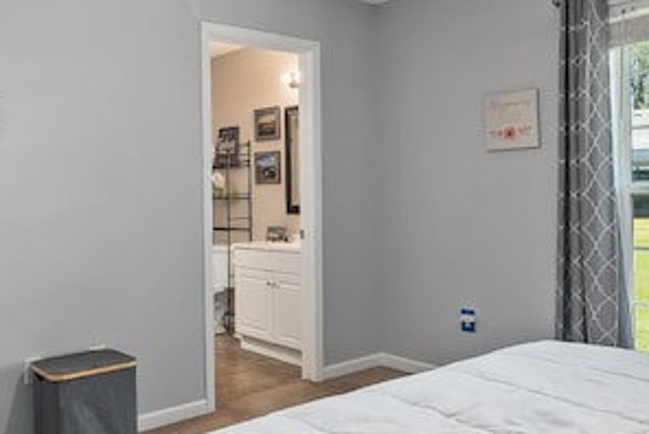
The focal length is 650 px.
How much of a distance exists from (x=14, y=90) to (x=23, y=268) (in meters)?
0.78

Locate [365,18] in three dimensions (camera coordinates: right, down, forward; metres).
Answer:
(0.24, -1.29, 4.29)

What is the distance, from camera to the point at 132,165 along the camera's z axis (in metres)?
3.07

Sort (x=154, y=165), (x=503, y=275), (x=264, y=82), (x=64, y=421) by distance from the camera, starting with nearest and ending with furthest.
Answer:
(x=64, y=421), (x=154, y=165), (x=503, y=275), (x=264, y=82)

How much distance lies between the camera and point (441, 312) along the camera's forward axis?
406 cm

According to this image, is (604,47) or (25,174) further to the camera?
(604,47)

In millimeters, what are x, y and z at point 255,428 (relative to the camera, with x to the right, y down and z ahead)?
(-153, 448, 1388)

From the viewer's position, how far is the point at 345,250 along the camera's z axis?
418 centimetres

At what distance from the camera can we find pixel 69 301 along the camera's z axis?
285 cm

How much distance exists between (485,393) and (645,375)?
1.66 ft

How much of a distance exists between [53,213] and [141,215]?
45cm

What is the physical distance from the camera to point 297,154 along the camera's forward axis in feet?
16.5

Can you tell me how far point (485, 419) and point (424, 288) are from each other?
2651 millimetres

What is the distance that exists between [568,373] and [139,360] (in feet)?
6.59

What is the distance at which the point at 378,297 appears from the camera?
14.4 feet

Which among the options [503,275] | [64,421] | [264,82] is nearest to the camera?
[64,421]

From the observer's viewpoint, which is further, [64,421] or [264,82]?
[264,82]

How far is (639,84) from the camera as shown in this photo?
3364 millimetres

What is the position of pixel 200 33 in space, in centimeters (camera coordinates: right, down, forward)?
(-66, -96, 333)

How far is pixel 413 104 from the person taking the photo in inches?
164

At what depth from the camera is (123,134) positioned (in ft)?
9.95

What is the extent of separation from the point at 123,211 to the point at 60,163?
1.28ft

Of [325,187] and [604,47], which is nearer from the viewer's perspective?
[604,47]
